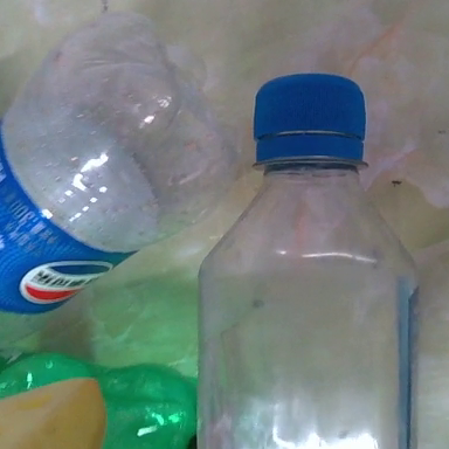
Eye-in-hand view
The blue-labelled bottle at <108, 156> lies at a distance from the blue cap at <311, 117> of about 0.052 meters.
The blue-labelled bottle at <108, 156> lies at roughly 0.114 meters from the camera.
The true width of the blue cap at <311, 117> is 0.030 meters.
